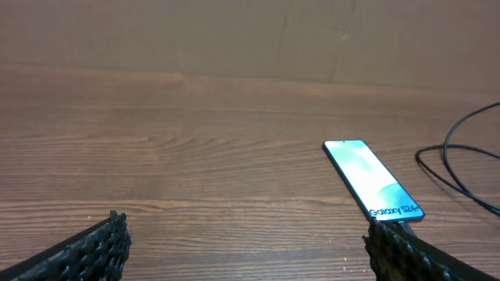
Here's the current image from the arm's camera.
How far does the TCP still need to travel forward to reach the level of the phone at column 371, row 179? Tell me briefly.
22.3 centimetres ahead.
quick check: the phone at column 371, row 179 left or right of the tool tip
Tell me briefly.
From what I can see, right.
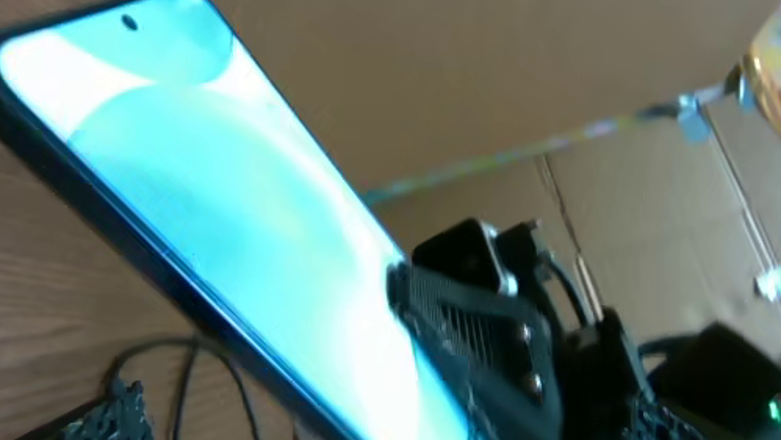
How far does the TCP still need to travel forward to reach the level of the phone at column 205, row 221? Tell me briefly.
1.3 centimetres ahead.
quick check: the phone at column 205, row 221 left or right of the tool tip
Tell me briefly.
From what I can see, left.
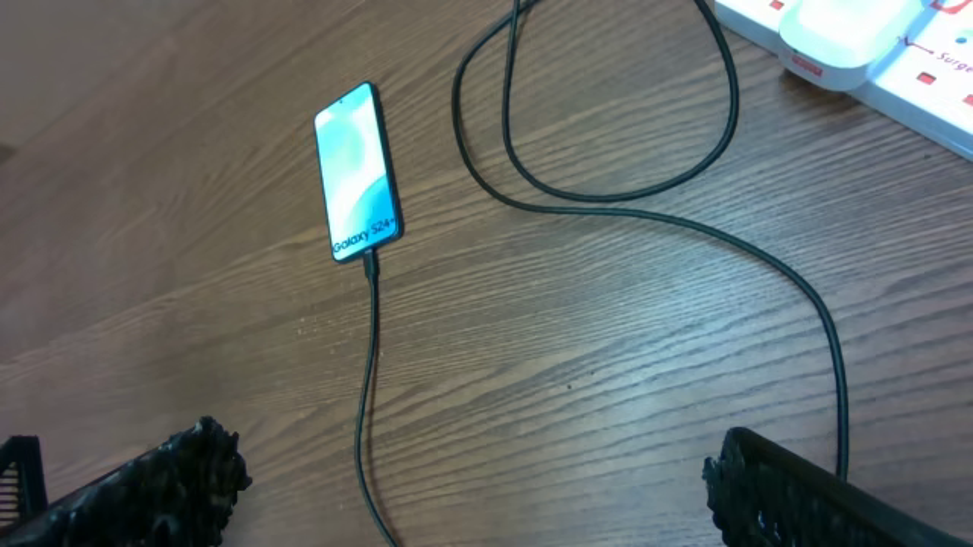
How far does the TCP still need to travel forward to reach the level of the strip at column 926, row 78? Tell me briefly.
18.9 centimetres ahead.
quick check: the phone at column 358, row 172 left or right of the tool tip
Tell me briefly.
From what I can see, left.
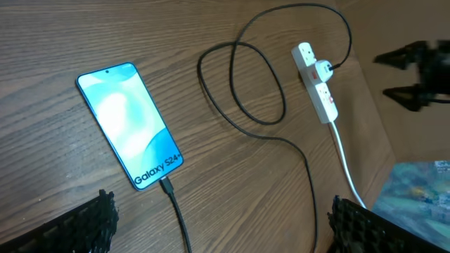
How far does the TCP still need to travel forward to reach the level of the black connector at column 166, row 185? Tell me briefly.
16.9 centimetres ahead.
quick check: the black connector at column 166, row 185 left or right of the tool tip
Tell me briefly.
From what I can see, left.
